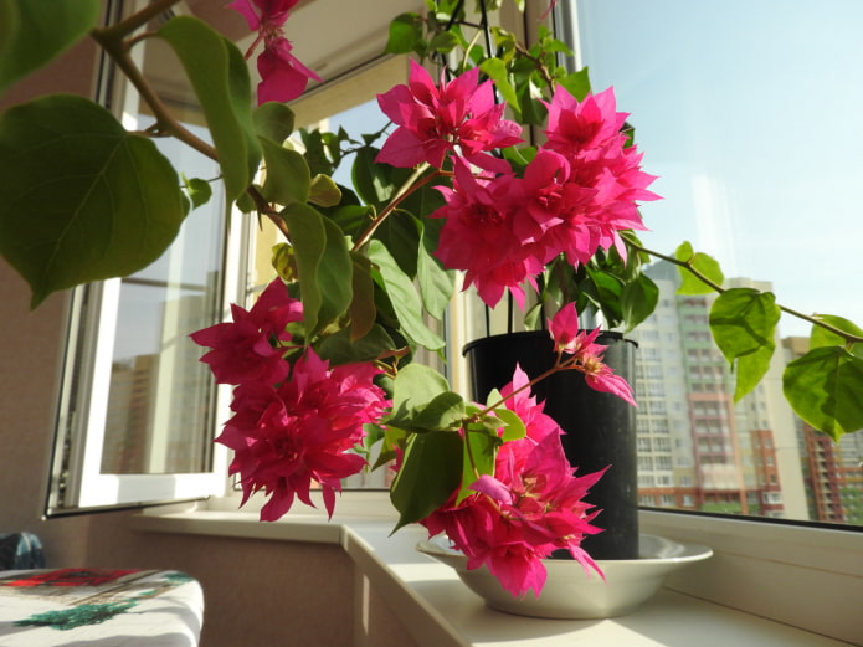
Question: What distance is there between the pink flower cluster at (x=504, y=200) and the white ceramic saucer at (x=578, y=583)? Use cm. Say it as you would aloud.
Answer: Thirty-six centimetres.

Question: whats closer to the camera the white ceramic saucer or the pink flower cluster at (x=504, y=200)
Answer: The pink flower cluster.

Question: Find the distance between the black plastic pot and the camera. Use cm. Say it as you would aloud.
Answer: Sixty-seven centimetres.

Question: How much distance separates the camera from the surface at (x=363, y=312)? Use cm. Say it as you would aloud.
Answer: Forty-one centimetres.

